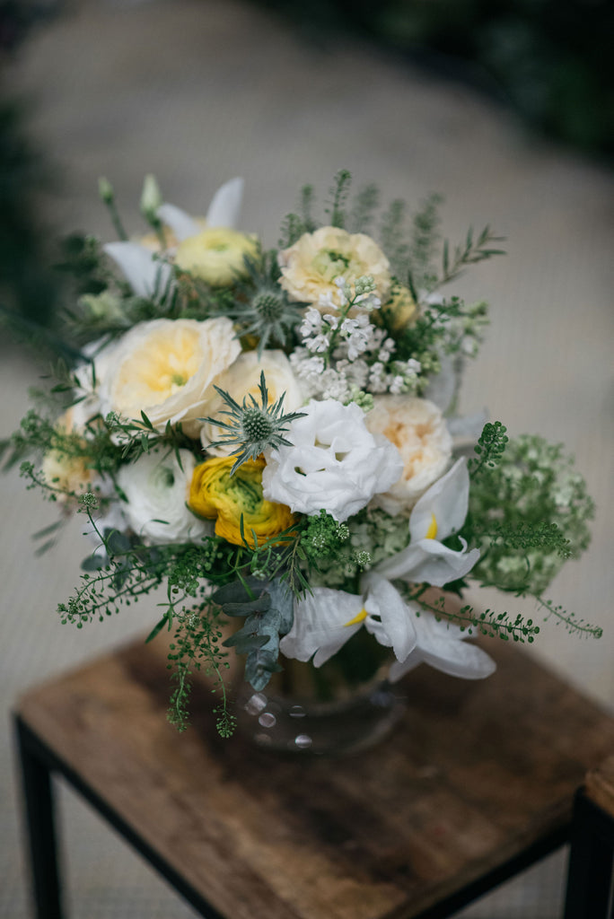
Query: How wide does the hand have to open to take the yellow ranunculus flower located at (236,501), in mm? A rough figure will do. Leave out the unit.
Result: 60
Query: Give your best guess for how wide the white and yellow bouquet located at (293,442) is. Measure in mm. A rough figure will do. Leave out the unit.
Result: 381
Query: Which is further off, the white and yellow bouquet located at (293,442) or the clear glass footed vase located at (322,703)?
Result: clear glass footed vase
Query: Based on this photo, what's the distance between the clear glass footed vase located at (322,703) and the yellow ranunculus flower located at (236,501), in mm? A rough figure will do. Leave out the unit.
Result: 247
